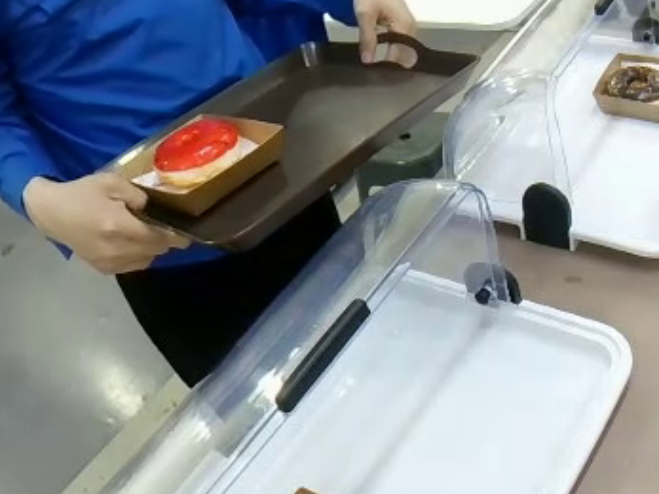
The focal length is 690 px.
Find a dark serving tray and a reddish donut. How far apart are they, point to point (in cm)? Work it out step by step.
Dark serving tray: at (342, 107), depth ≈ 70.5 cm
Reddish donut: at (194, 145), depth ≈ 65.4 cm
Difference across the image ≈ 16.1 cm
Depth difference = 70.5 − 65.4 = 5.1 cm
Total distance = √(difference across the image² + depth difference²) = √(16.1² + 5.1²) = 16.9 cm
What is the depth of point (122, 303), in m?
2.50
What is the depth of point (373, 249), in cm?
50.2
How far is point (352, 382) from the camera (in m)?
0.66
